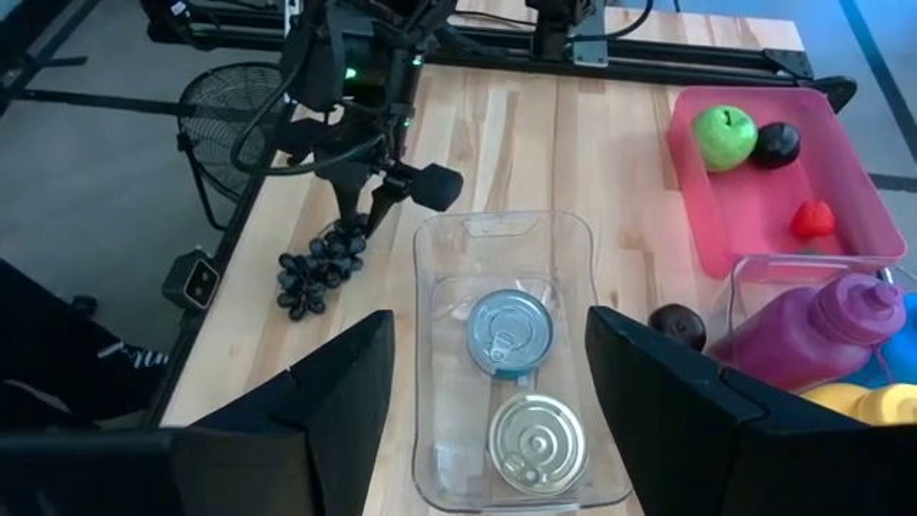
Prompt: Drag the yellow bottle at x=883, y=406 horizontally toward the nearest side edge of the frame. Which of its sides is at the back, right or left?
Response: Left.

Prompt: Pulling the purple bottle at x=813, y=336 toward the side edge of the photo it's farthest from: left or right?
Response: Left.

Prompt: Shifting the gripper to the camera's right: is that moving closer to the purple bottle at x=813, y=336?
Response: Yes.

